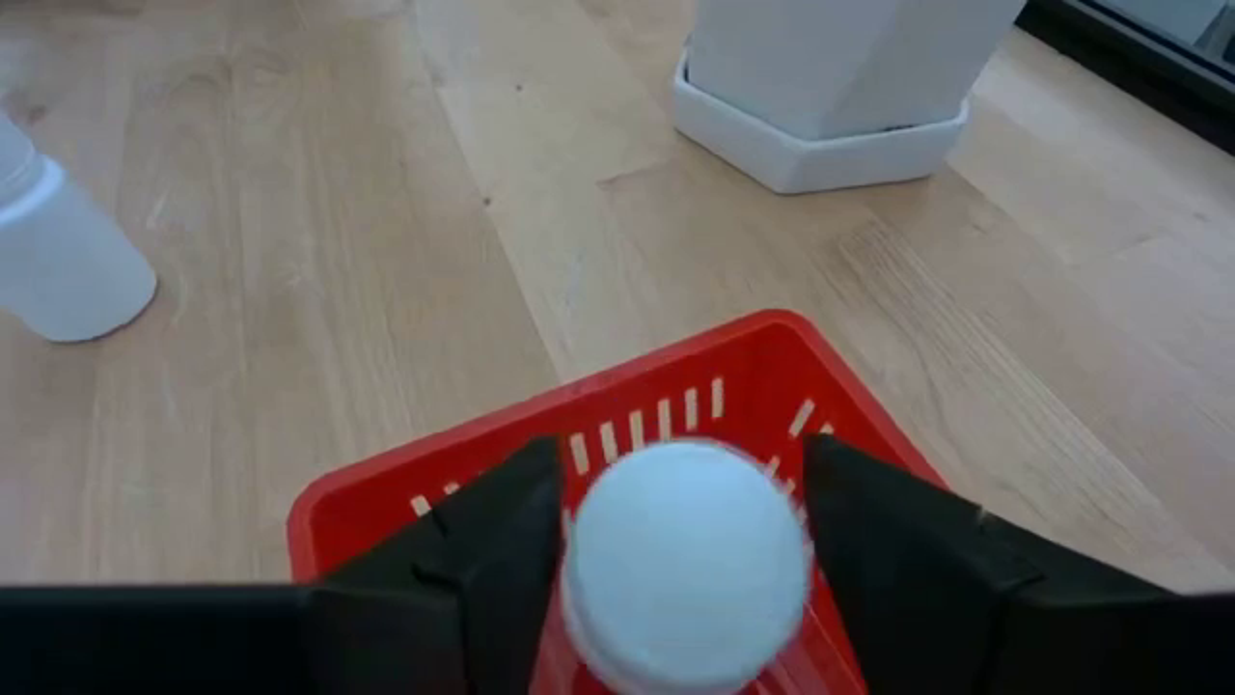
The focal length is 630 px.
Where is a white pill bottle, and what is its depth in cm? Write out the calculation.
Pixel: (687, 560)
Edges: (562, 566), (813, 566)
Size in pixels = 813 - 562 = 251 px
Physical size ≈ 3.7 cm
Distance = focal length · physical size / size in pixels = 630 · 3.7 / 251 = 9.3 cm
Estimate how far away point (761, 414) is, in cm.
14.8
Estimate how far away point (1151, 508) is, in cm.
17.2
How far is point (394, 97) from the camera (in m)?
0.301
